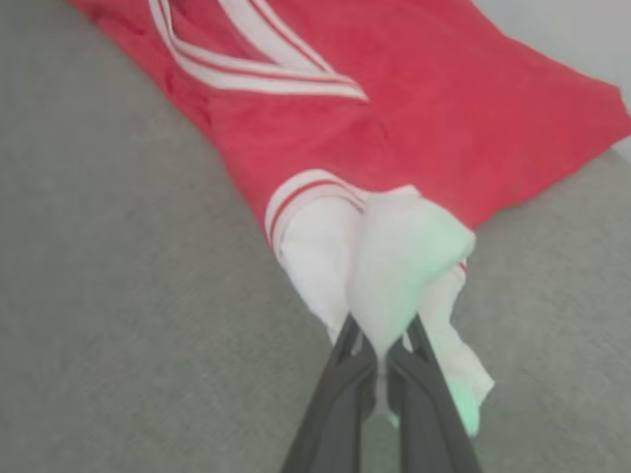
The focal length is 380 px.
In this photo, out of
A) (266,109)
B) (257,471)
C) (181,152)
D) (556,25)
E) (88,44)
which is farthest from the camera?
(556,25)

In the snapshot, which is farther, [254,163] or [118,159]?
[118,159]

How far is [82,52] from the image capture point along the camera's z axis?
247mm

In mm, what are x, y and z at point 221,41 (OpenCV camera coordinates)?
(-49, -103, 209)

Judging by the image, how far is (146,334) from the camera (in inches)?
7.25

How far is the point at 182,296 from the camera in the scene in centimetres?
19.0

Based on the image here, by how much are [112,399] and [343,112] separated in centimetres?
16.7

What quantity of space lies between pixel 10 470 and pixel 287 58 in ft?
0.723

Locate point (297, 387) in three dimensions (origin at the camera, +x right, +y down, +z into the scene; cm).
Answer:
(-0.8, 6.8, 17.4)

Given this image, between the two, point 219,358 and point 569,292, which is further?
point 569,292

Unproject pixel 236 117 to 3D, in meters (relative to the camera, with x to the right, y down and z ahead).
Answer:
(-0.038, -0.058, 0.195)

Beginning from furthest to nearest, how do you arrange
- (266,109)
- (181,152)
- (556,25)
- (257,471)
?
(556,25) → (181,152) → (266,109) → (257,471)

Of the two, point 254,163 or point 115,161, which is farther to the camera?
point 115,161

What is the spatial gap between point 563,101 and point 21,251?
0.314 meters

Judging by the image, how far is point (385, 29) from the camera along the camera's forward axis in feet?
0.770

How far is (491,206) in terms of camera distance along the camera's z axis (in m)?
0.203

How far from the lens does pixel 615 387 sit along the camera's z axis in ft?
0.593

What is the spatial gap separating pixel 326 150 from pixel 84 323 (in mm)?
134

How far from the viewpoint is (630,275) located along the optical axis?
21.3 cm

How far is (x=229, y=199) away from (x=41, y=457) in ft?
0.442

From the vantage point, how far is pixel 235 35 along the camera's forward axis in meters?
0.207

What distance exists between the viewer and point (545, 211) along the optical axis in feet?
0.738

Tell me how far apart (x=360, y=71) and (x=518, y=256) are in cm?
14.2
